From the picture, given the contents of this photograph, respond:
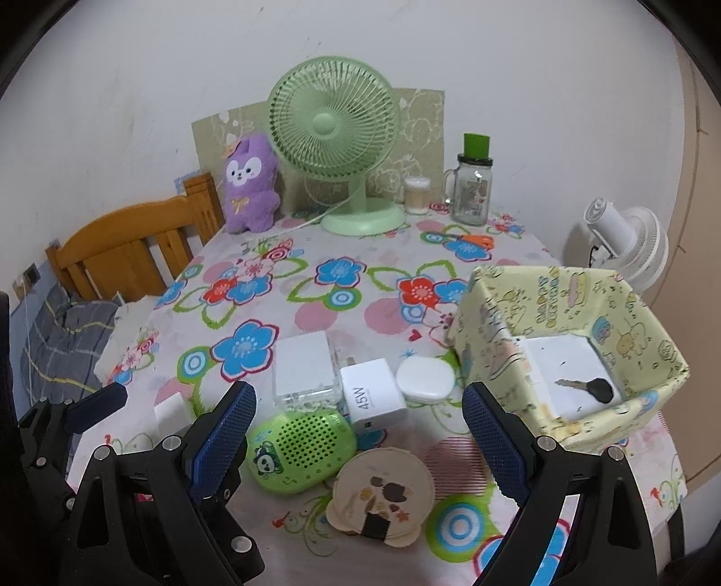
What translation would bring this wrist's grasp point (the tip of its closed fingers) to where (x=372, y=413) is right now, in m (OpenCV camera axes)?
(0.010, 0.044, 0.074)

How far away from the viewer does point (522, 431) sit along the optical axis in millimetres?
73

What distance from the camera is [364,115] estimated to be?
326 mm

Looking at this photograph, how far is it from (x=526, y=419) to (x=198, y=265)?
54.3 cm

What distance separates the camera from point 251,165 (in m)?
0.49

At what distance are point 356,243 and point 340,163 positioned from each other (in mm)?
143

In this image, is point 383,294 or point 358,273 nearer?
point 383,294

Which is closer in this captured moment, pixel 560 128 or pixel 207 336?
pixel 207 336

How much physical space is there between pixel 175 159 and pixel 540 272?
787 millimetres

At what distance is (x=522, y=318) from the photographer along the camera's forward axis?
0.24 meters

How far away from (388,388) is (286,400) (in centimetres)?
8.3

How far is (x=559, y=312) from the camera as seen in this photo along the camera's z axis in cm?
23.5

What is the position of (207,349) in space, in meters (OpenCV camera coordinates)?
(-0.182, 0.048, 0.297)

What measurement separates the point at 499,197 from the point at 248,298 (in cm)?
62.8

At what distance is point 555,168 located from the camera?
533 millimetres

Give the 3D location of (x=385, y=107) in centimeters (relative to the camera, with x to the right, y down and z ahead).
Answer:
(3.8, -29.0, 32.2)

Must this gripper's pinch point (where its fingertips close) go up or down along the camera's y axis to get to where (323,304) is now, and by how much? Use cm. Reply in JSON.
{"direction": "up", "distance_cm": 4.2}

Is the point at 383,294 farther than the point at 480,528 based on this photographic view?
Yes

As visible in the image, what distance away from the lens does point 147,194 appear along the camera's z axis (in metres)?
0.56

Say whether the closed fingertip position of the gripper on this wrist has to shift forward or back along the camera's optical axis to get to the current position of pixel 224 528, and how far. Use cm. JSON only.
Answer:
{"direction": "back", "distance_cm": 6.4}

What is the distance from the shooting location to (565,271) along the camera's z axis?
0.690 ft

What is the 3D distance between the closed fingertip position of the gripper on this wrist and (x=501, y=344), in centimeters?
9.4

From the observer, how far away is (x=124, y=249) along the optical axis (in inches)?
24.70

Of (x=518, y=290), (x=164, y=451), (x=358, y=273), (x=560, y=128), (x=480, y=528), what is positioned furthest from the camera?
(x=560, y=128)

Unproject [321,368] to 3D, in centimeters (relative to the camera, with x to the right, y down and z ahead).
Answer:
(-3.1, 5.0, 22.9)

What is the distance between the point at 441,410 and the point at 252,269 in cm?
36.1

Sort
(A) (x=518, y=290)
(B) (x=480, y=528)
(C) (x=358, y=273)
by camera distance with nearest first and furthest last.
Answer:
1. (B) (x=480, y=528)
2. (A) (x=518, y=290)
3. (C) (x=358, y=273)
